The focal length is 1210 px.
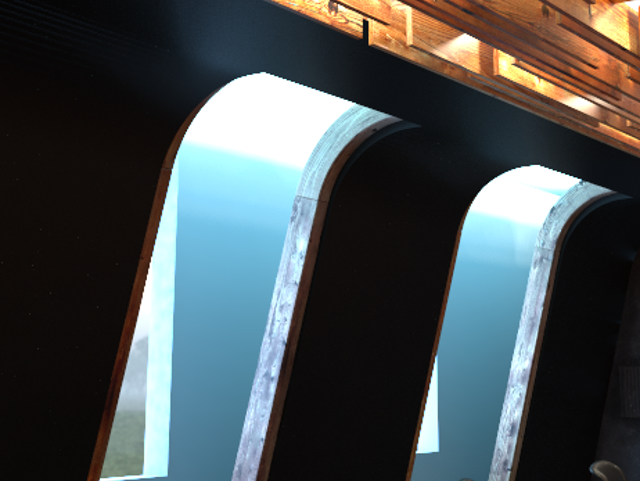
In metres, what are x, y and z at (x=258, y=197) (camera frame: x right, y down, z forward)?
(-0.44, -0.31, 8.74)

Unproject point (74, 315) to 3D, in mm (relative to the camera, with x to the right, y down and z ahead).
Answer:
(-1153, 339, 5918)

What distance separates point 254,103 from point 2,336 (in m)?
3.56

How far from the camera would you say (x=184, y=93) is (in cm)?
594

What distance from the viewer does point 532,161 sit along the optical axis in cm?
813

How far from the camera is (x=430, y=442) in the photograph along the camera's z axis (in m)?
10.6

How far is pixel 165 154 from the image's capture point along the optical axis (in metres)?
6.15

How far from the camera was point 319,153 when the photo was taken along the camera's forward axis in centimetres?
732

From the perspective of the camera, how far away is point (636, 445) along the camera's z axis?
36.5 ft

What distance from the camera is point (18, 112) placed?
538 cm

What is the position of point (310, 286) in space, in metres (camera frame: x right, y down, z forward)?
(-0.05, 0.26, 7.39)

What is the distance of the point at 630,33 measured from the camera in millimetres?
5028

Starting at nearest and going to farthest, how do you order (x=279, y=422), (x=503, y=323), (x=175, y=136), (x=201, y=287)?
(x=175, y=136), (x=279, y=422), (x=201, y=287), (x=503, y=323)

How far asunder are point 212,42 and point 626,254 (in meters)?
6.70

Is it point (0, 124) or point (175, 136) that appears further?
point (175, 136)

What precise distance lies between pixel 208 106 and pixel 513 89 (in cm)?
320

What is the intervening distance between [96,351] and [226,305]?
7.71ft

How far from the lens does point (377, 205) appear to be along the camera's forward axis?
7734 mm

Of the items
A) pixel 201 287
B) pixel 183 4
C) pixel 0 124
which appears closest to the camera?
pixel 183 4

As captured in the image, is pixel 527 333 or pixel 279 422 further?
pixel 527 333

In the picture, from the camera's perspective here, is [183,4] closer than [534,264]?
Yes

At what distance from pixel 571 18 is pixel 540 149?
3191mm

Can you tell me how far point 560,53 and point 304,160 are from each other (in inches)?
169
